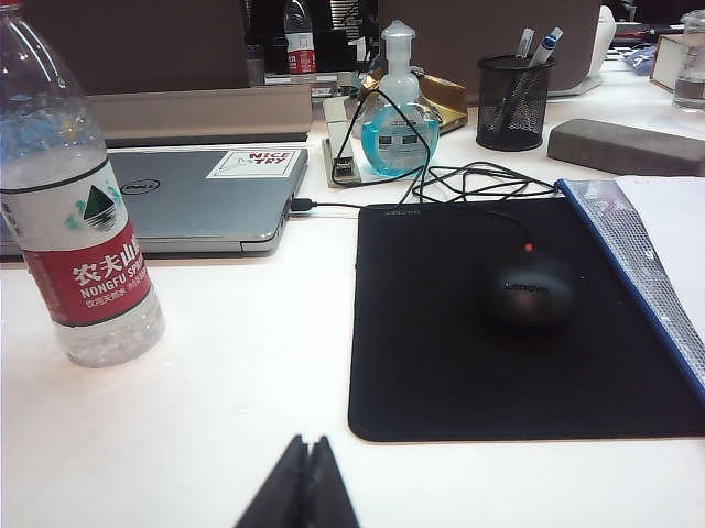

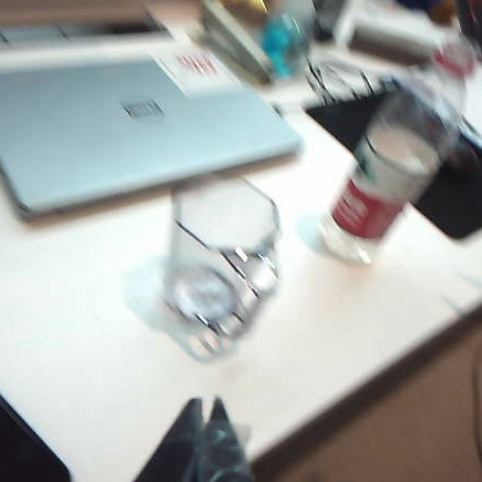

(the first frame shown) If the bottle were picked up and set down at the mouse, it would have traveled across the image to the right.
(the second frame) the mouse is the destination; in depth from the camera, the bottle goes farther
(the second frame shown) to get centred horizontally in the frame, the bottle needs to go left.
